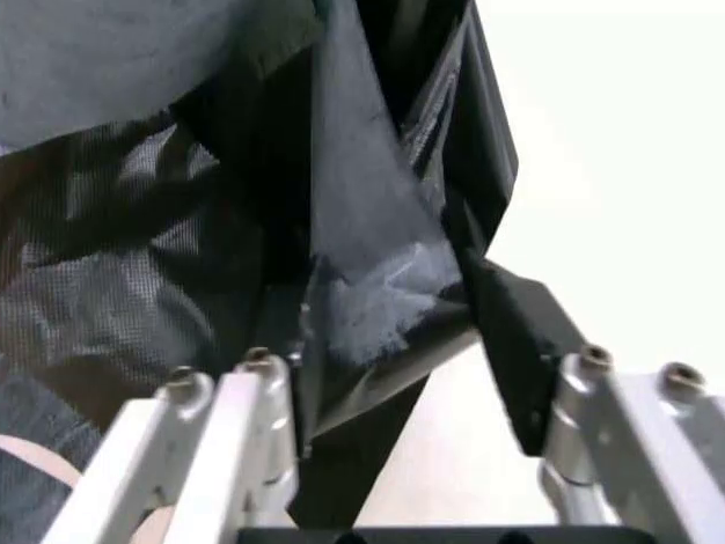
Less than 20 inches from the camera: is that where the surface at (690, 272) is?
Yes.
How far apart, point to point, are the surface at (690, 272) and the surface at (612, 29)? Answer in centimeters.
Approx. 16.6 centimeters.
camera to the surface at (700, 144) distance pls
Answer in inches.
Approx. 11.9 inches.
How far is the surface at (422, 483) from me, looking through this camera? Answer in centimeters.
Approx. 35.9 centimeters.
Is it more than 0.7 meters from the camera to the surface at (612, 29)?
No.
